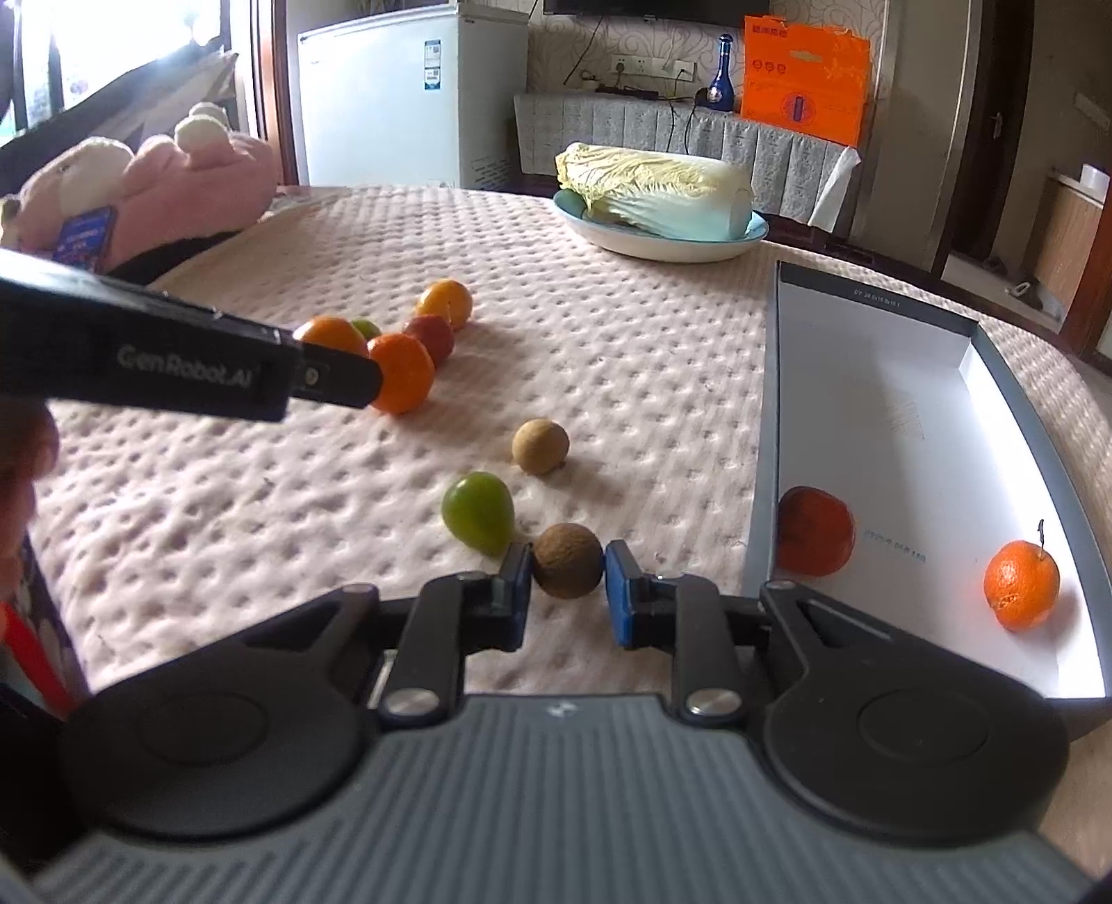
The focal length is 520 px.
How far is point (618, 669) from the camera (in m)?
0.153
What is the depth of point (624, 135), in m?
1.566
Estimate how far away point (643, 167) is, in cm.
41.4
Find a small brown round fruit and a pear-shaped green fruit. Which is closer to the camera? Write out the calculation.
Small brown round fruit: at (567, 560), depth ≈ 13.4 cm
Pear-shaped green fruit: at (480, 513), depth ≈ 17.8 cm
Compare the depths: 13.4 < 17.8
Closer: small brown round fruit
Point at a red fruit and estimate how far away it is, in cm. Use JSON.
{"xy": [815, 530], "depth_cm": 16.4}
